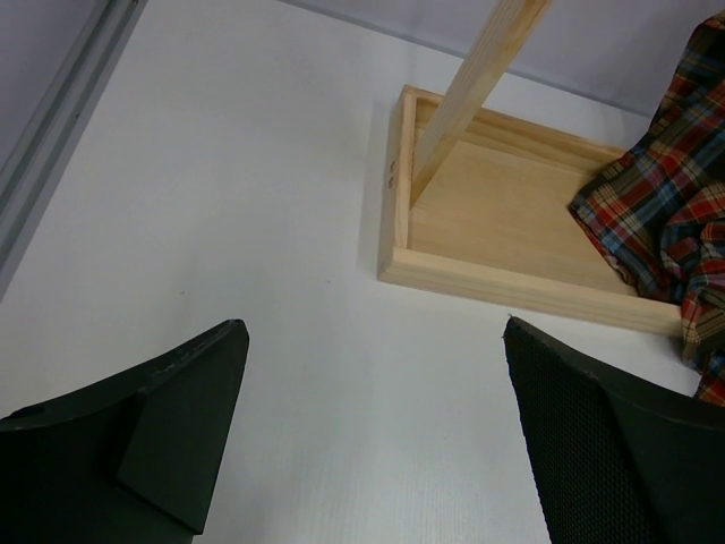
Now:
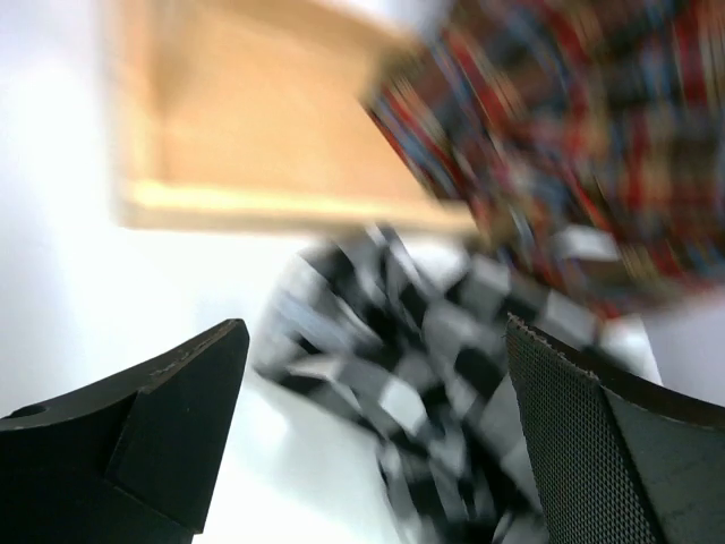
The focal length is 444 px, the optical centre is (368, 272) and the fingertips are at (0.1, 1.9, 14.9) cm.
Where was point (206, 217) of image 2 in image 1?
[434, 277]
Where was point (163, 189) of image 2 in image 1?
[407, 254]
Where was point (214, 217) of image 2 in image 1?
[439, 280]
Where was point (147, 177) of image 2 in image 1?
[400, 246]
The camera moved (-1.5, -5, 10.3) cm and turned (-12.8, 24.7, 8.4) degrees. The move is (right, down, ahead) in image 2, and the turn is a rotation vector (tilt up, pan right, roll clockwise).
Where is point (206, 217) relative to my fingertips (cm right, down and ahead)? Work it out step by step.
In image 1: (434, 277)
Lens distortion: small
With the camera's turn undone = (434, 277) rotated by (12.8, -24.7, -8.4) degrees = (230, 178)
Shift in y = 178 − 217 = -39 px
Pixels from centre = 178 − 272 = -94 px
Depth = (focal length × move down − pixels from centre × move ahead) ÷ shift = (444 × (-5) − (-94) × 10.3) ÷ (-39) = (-2220 − (-968.2)) ÷ (-39) = -1251.8 ÷ (-39) = 32.1 cm
Right of the camera ≈ -11.8 cm
Down from the camera ≈ -4.1 cm
Offset = (right, down, depth) − fingertips = (-11.8, -4.1, 32.1) − (0.1, 1.9, 14.9) = (-11.9, -6.0, 17.2) cm
Between the fingers? no
